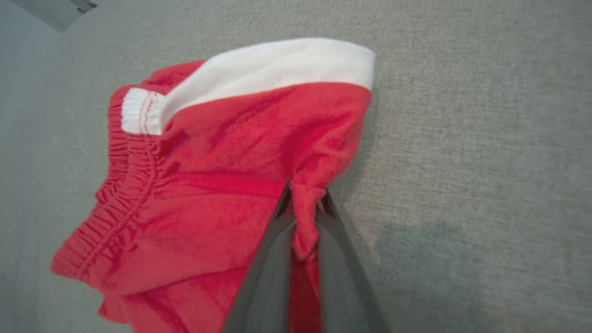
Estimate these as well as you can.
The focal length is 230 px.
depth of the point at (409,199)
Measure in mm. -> I'd say 100 millimeters.
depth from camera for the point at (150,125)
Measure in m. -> The depth is 0.138 meters.
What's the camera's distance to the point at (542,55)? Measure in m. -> 0.099 meters.
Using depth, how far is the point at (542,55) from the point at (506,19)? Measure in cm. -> 2.7 centimeters or so.
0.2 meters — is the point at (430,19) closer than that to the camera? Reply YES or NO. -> YES.
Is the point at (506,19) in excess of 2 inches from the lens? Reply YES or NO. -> YES.
